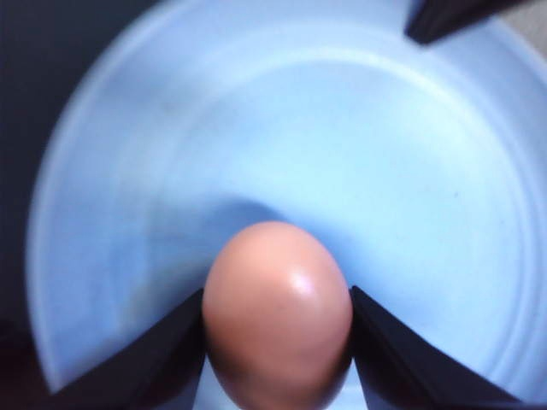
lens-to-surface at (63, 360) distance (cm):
12.2
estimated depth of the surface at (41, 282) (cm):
12.3
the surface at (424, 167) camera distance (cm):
14.2
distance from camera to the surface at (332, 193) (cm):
14.0
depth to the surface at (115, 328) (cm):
13.0
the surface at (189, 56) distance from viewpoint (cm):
13.1
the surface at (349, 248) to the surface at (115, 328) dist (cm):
8.4
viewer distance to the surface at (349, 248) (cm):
14.1
